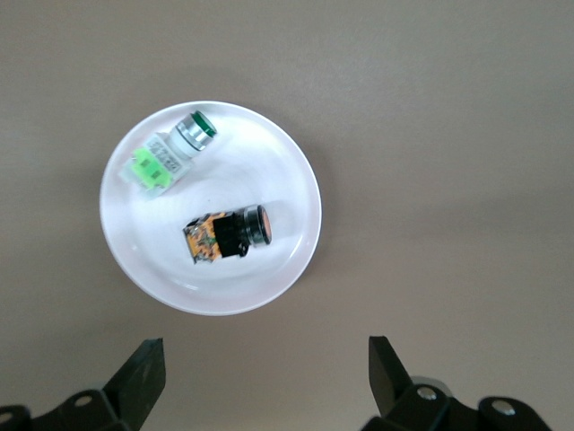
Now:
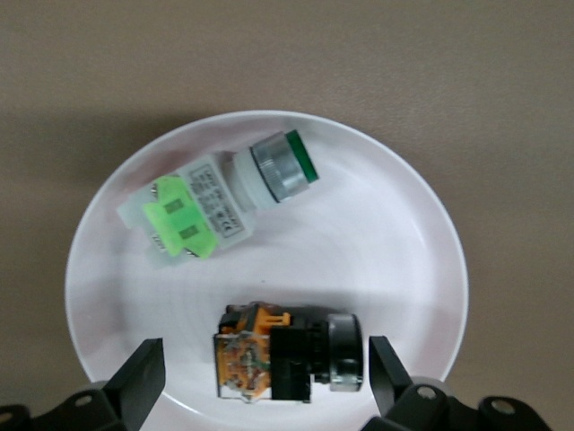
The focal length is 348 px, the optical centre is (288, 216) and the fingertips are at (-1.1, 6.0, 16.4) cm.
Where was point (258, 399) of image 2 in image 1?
[216, 259]
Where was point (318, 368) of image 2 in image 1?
[242, 234]
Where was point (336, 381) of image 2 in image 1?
[253, 238]
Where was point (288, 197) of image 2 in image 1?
[203, 147]
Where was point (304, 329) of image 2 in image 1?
[230, 216]
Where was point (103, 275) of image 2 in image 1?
[121, 213]
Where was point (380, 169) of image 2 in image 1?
[252, 121]
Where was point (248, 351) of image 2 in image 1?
[204, 233]
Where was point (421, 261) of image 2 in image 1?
[292, 169]
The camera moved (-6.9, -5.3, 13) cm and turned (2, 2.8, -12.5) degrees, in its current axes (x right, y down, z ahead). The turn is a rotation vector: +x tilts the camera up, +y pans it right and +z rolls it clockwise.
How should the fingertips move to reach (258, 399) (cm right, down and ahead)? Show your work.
Same point in image 1: (216, 259)
Lens distortion: small
Corrected for the turn = (216, 259) rotated by (-2, -2.8, 12.5) degrees = (189, 253)
Parallax in y = 253 - 399 = -146 px
Pixels from centre = 253 - 216 = 37 px
Depth = (focal length × move down - pixels from centre × move ahead) / parallax = (348 × (-5.3) - 37 × 13) / (-146) = (-1844.4 - 481) / (-146) = -2325.4 / (-146) = 15.9 cm
Right of the camera = (x - centre x) × depth / focal length = (258 - 288) × 15.9 / 348 = -1.4 cm
Down from the camera = (y - centre y) × depth / focal length = (399 - 216) × 15.9 / 348 = 8.4 cm
Offset = (right, down, depth) - fingertips = (-1.4, 8.4, 15.9) - (-1.1, 6.0, 16.4) = (-0.3, 2.4, -0.5) cm
If I closed now, would that point be between the fingertips? no
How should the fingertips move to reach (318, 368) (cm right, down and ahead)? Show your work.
Same point in image 1: (242, 234)
Lens distortion: small
Corrected for the turn = (242, 234) rotated by (-2, -2.8, 12.5) degrees = (220, 234)
Parallax in y = 234 - 368 = -134 px
Pixels from centre = 234 - 216 = 18 px
Depth = (focal length × move down - pixels from centre × move ahead) / parallax = (348 × (-5.3) - 18 × 13) / (-134) = (-1844.4 - 234) / (-134) = -2078.4 / (-134) = 15.5 cm
Right of the camera = (x - centre x) × depth / focal length = (318 - 288) × 15.5 / 348 = 1.3 cm
Down from the camera = (y - centre y) × depth / focal length = (368 - 216) × 15.5 / 348 = 6.8 cm
Offset = (right, down, depth) - fingertips = (1.3, 6.8, 15.5) - (-1.1, 6.0, 16.4) = (2.4, 0.8, -0.9) cm
If I closed now, would that point be between the fingertips? maybe
